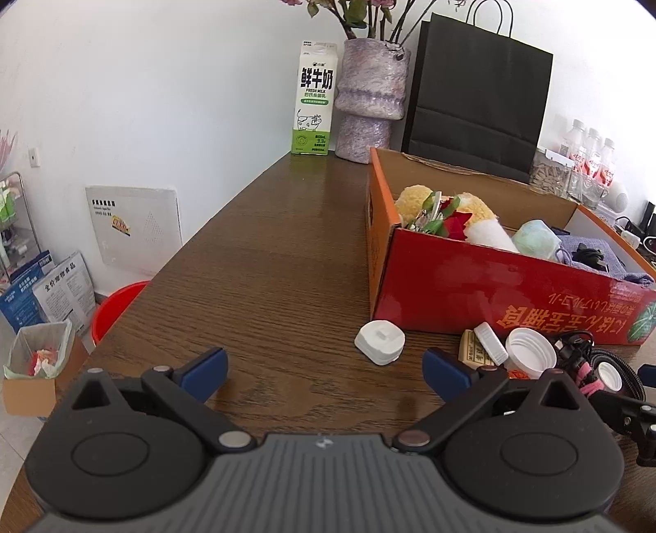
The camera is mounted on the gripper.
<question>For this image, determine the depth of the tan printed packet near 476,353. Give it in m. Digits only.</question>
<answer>0.166</answer>
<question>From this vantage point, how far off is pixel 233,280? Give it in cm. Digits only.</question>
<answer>22.4</answer>
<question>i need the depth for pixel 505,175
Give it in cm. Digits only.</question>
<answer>49.9</answer>
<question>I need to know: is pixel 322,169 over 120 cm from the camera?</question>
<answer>no</answer>
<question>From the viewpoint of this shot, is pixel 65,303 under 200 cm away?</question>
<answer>yes</answer>
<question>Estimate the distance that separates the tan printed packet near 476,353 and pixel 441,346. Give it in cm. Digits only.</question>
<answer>2.6</answer>
